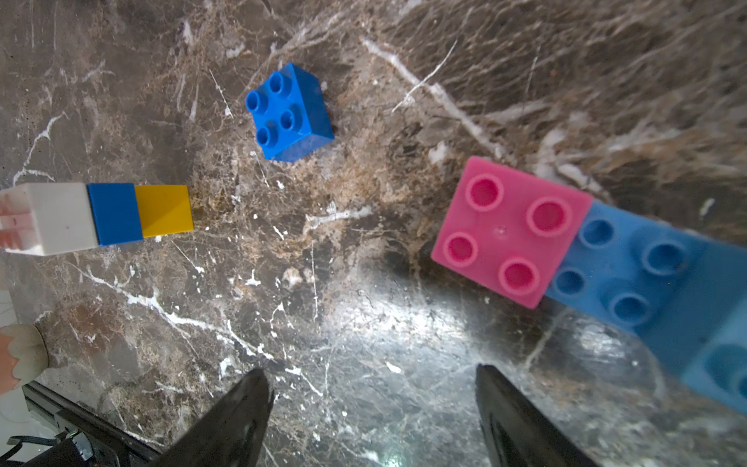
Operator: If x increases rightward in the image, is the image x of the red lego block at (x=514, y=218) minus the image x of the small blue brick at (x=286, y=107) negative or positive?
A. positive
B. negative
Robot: A. positive
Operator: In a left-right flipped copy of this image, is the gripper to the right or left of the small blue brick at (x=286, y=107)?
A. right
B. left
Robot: B. left
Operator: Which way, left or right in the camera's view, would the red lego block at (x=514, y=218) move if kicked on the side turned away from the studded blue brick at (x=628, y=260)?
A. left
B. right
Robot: B. right
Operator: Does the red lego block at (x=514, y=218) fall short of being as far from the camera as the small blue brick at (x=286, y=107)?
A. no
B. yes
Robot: B. yes
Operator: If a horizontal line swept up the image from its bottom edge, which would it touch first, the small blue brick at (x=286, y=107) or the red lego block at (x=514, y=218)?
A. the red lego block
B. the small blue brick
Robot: A. the red lego block
